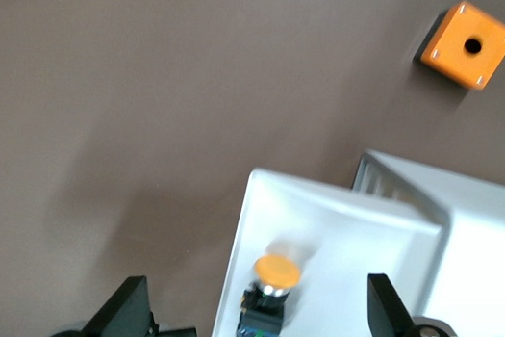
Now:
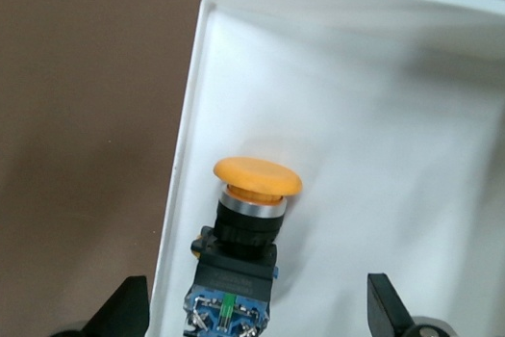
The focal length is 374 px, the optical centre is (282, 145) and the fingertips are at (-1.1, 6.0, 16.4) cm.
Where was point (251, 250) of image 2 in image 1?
[271, 309]
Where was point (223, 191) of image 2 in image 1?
[258, 279]
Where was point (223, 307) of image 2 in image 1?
out of view
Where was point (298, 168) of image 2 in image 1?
[298, 260]
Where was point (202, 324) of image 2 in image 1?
out of view
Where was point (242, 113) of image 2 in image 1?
[268, 232]
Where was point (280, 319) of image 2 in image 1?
out of view
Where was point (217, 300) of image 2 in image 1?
[252, 333]
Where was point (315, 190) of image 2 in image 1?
[306, 271]
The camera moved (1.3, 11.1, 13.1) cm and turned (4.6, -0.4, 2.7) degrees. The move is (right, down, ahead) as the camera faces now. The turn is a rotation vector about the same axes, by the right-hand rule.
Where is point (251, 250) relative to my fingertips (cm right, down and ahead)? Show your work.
Same point in image 1: (271, 309)
Lens distortion: small
Without the rotation = (271, 309) rotated by (-4.6, 0.4, -2.7) degrees = (282, 346)
Parallax in y = 346 − 250 = 96 px
Pixels from centre = 346 − 145 = 201 px
Depth = (focal length × move down − pixels from centre × move ahead) ÷ parallax = (374 × 11.1 − 201 × 13.1) ÷ 96 = (4151.4 − 2633.1) ÷ 96 = 1518.3 ÷ 96 = 15.8 cm
Right of the camera = (x − centre x) × depth ÷ focal length = (251 − 282) × 15.8 ÷ 374 = -1.3 cm
Down from the camera = (y − centre y) × depth ÷ focal length = (250 − 145) × 15.8 ÷ 374 = 4.4 cm
Offset = (right, down, depth) − fingertips = (-1.3, 4.4, 15.8) − (-1.1, 6.0, 16.4) = (-0.2, -1.6, -0.6) cm
Would closing now pinch that exact spot? maybe
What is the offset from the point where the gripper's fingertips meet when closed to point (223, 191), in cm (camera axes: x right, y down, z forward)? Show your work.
Same point in image 1: (258, 279)
Lens distortion: small
Without the rotation = (258, 279) rotated by (-4.6, 0.4, -2.7) degrees = (267, 315)
Parallax in y = 315 − 191 = 124 px
Pixels from centre = 315 − 145 = 170 px
Depth = (focal length × move down − pixels from centre × move ahead) ÷ parallax = (374 × 11.1 − 170 × 13.1) ÷ 124 = (4151.4 − 2227) ÷ 124 = 1924.4 ÷ 124 = 15.5 cm
Right of the camera = (x − centre x) × depth ÷ focal length = (223 − 282) × 15.5 ÷ 374 = -2.4 cm
Down from the camera = (y − centre y) × depth ÷ focal length = (191 − 145) × 15.5 ÷ 374 = 1.9 cm
Offset = (right, down, depth) − fingertips = (-2.4, 1.9, 15.5) − (-1.1, 6.0, 16.4) = (-1.3, -4.1, -0.9) cm
Would closing now pinch that exact spot? no
